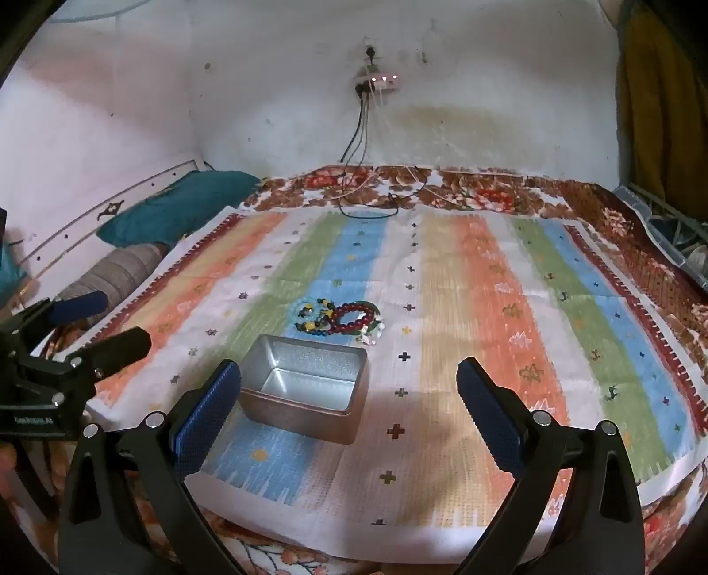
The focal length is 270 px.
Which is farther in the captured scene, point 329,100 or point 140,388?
point 329,100

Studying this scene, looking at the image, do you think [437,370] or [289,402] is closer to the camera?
[289,402]

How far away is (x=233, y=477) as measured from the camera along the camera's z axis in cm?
22.0

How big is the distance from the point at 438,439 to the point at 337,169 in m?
1.08

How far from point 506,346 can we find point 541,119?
3.334ft

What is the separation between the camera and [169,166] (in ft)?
3.28

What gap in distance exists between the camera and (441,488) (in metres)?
0.20

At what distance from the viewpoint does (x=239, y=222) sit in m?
0.89

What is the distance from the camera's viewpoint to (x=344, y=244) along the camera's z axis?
66.9 centimetres

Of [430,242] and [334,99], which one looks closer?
[430,242]

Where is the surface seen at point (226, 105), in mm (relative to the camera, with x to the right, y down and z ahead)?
(-620, -899, 1003)

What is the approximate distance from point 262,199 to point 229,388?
1.06 meters

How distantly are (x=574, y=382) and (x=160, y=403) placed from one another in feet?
1.97

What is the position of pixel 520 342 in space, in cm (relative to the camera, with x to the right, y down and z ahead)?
(26.0, 8.3, 36.2)

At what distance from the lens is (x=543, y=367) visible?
0.32m

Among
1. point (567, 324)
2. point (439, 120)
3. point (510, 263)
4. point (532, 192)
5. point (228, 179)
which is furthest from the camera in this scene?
point (228, 179)

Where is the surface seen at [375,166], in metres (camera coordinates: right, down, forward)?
(0.091, -0.507, 1.050)

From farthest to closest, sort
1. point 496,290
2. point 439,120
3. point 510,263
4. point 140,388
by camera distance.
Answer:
point 439,120 → point 510,263 → point 496,290 → point 140,388

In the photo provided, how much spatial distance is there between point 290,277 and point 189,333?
240 millimetres

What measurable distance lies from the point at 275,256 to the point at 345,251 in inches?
6.90

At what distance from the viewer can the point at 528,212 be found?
76.0 centimetres

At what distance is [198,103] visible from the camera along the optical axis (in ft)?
3.31

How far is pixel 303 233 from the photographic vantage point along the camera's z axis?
747mm
